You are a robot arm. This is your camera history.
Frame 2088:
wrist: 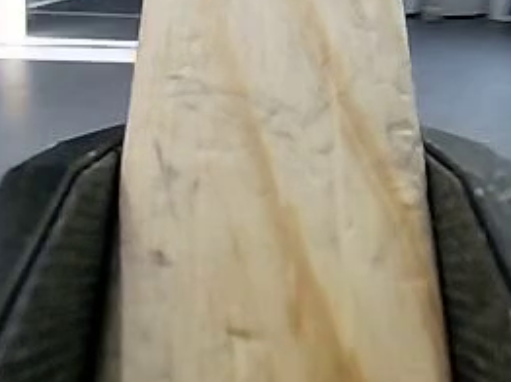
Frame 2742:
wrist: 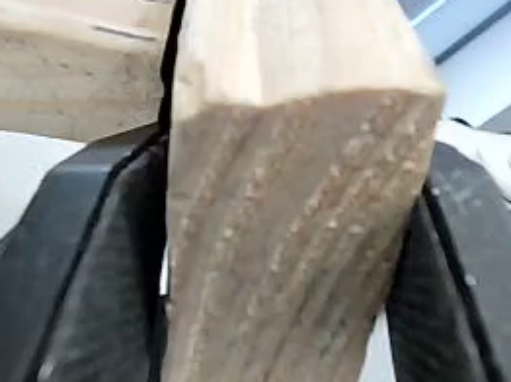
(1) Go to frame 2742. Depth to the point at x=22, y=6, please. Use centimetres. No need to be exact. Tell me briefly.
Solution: It's roughly 10 cm from the lens.
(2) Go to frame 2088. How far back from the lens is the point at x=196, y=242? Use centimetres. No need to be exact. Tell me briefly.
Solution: Depth: 8 cm.
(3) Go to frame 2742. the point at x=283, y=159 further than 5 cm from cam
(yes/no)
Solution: yes
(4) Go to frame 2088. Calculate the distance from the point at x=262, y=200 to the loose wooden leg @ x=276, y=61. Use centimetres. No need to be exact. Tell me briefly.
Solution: Roughly 2 cm.
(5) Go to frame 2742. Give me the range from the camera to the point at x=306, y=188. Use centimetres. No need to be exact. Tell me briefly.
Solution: Its depth is about 7 cm.
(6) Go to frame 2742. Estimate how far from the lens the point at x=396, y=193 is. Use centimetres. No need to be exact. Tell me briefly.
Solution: 7 cm or so.
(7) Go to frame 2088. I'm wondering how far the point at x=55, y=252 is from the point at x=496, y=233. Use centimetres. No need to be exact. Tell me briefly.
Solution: Roughly 5 cm in a straight line.
